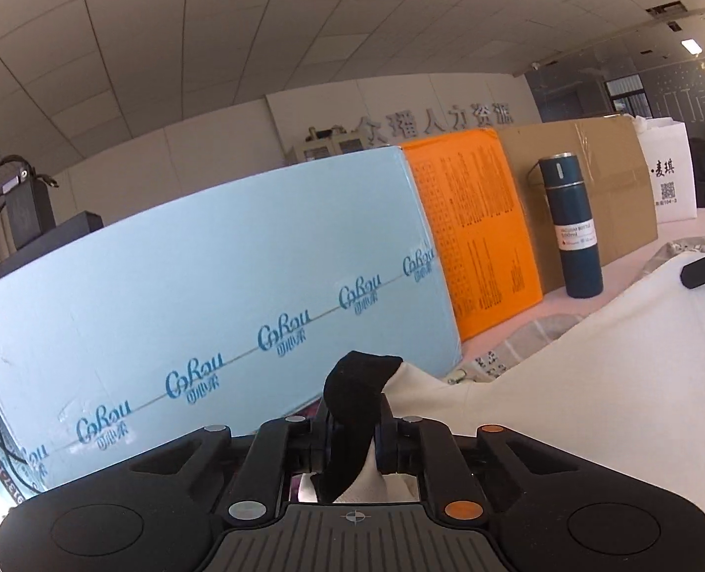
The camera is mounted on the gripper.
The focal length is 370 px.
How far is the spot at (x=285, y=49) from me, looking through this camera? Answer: 2.89 meters
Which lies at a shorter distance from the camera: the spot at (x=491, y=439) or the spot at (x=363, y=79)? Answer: The spot at (x=491, y=439)
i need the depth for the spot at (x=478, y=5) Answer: 2.70 meters
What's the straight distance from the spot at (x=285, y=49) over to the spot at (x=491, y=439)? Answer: 3.66 meters
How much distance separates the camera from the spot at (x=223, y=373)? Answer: 0.28 meters
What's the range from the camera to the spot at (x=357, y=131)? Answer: 4.02 meters
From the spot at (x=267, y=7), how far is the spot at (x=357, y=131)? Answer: 2.05 meters
